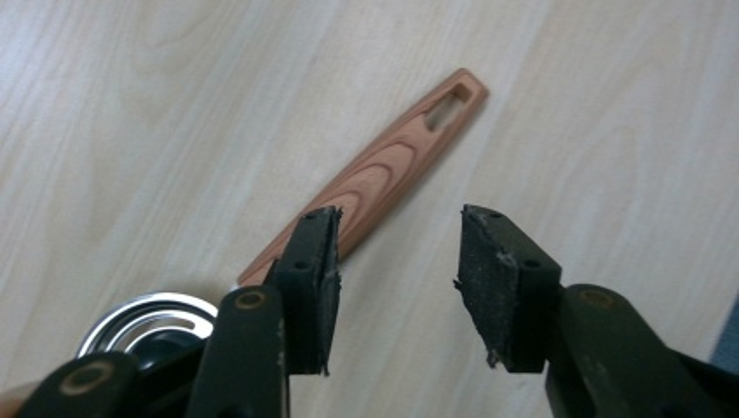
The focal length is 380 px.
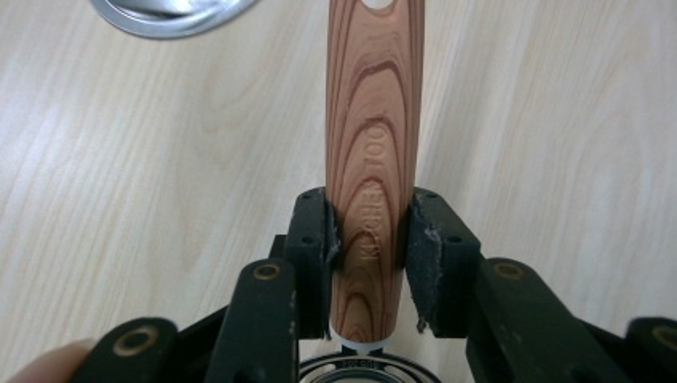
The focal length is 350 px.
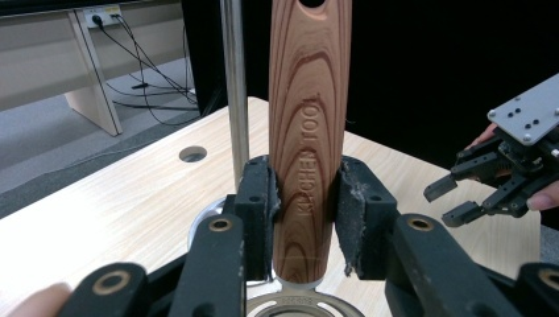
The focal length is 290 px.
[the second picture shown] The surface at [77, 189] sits 0.198 m from the camera.
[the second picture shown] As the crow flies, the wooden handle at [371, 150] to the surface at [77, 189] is 0.193 m.
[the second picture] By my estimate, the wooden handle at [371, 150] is 0.089 m from the camera.
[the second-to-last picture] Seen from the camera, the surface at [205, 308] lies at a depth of 0.175 m.
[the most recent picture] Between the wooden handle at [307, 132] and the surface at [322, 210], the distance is 0.030 m.
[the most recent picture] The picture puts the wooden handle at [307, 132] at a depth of 0.091 m.
